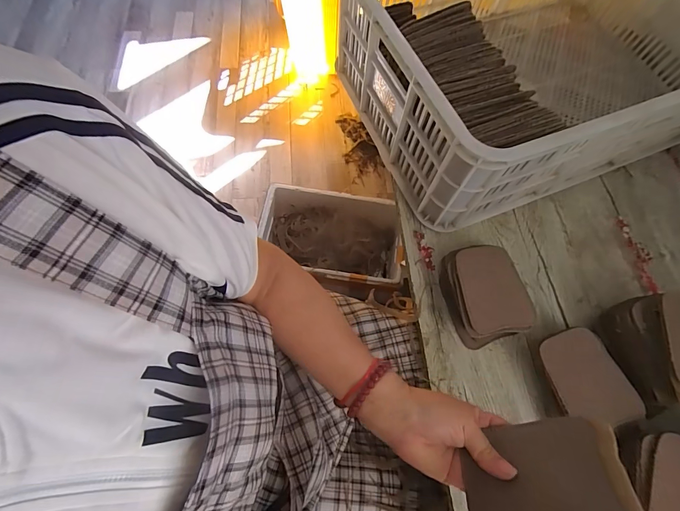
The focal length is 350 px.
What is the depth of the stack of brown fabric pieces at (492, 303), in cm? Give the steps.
Opposite edges: (464, 247), (498, 339)
Real span ≈ 13.8 cm
Span in pixels = √((498 − 464)² + (339 − 247)²) = 98 px
Distance from the camera = focal length × real span ÷ span in pixels = 350 × 13.8 ÷ 98 = 49.3 cm
